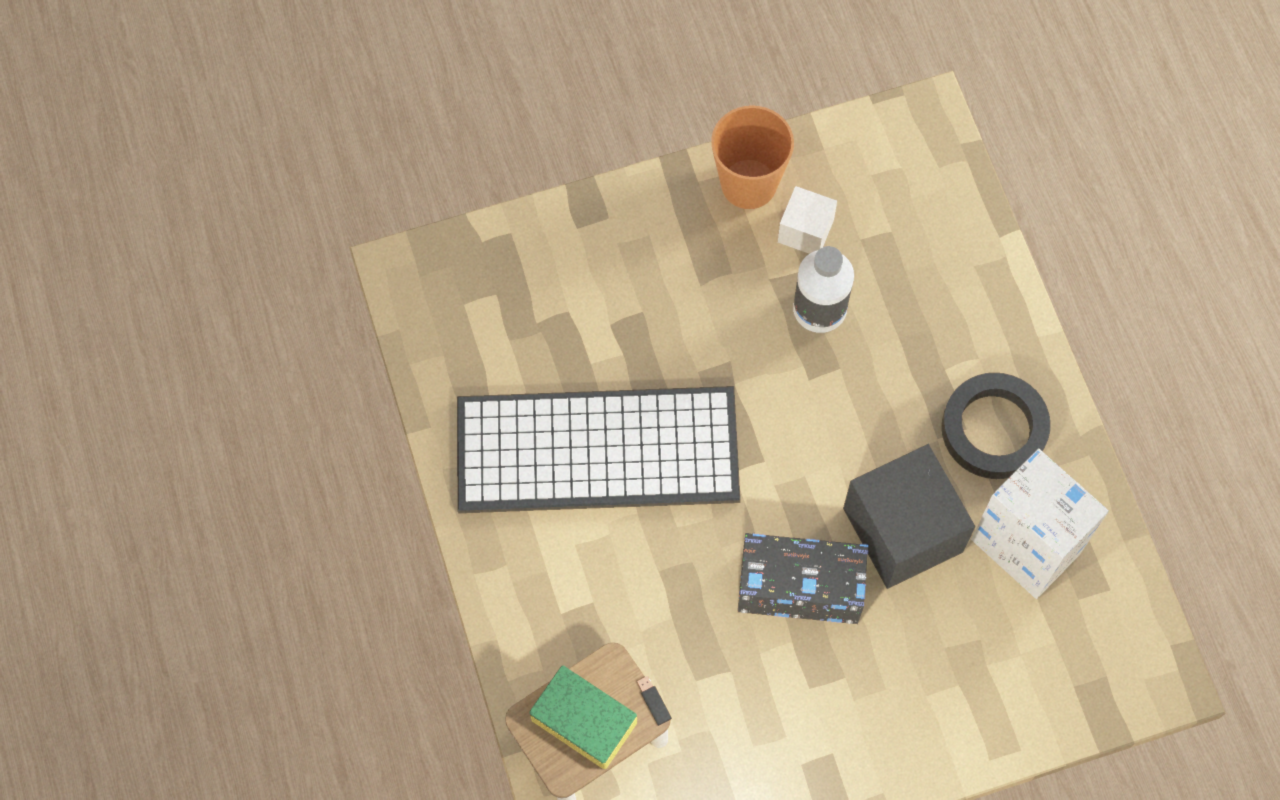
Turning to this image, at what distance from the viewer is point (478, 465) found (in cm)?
221.8

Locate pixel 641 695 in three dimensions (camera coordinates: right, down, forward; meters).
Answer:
(0.001, 0.293, 2.059)

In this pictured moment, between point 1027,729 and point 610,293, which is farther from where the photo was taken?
point 610,293

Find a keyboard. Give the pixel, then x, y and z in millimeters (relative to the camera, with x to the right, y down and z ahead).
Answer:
(597, 449), at (-46, 53, 2223)

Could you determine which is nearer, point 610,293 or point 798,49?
point 610,293

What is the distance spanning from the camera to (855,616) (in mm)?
2142

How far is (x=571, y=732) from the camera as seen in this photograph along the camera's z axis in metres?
2.010

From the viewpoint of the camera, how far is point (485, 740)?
2.972m

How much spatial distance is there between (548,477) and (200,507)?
1.050 m

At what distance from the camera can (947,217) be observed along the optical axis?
2334 millimetres

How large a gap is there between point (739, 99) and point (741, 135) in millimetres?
1036

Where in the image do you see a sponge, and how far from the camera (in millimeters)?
(583, 717), 2015 millimeters

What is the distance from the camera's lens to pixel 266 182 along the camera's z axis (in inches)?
129.41

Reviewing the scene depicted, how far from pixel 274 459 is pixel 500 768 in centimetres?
58.4

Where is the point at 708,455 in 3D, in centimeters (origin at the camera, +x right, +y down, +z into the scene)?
(7.3, 5.9, 222.0)

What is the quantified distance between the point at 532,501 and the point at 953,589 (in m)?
0.454

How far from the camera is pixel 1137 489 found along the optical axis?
3094 millimetres

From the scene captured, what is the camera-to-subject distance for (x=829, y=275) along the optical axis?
2.177 metres

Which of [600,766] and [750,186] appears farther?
[750,186]
